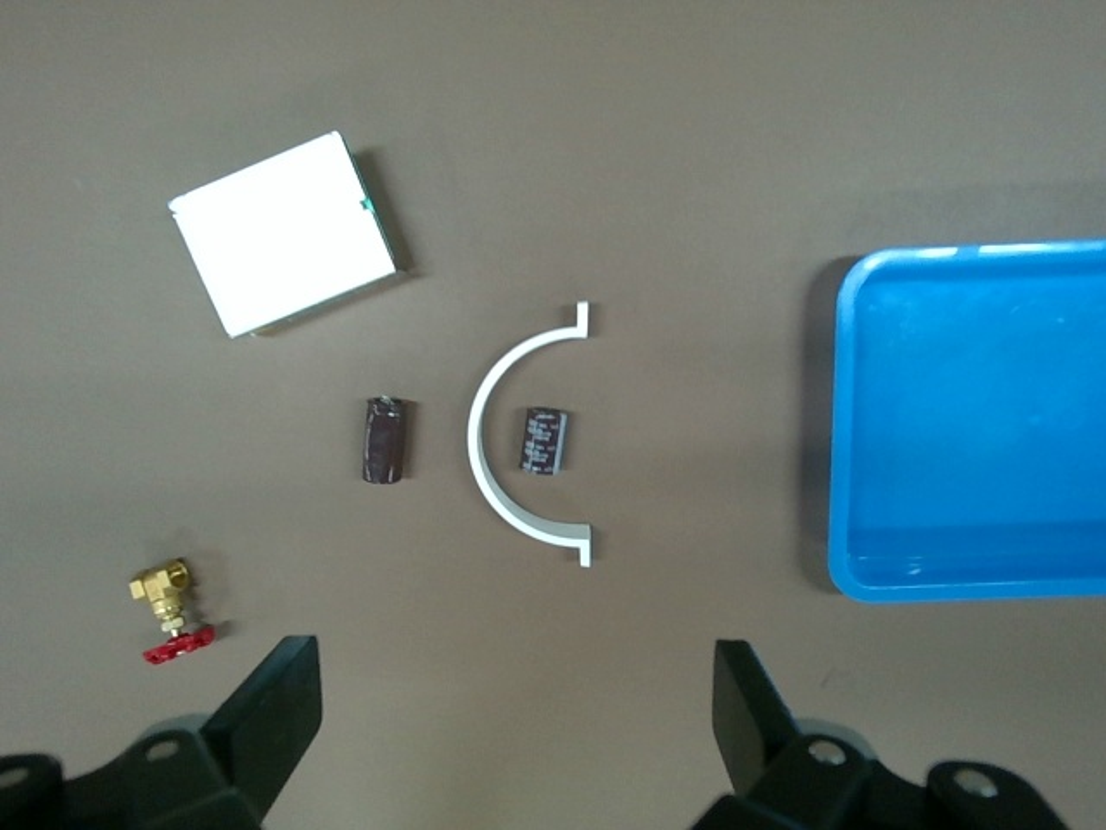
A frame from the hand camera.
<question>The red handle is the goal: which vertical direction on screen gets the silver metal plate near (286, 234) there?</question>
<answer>down</answer>
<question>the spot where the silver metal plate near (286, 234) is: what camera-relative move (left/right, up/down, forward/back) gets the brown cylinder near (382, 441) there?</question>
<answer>left 2.2 inches, up 5.6 inches, back 1.6 inches</answer>
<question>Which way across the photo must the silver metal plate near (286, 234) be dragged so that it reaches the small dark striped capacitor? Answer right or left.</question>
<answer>right</answer>
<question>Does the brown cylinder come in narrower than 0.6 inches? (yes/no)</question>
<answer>no</answer>
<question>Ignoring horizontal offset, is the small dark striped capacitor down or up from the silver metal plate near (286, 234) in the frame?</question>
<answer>down</answer>
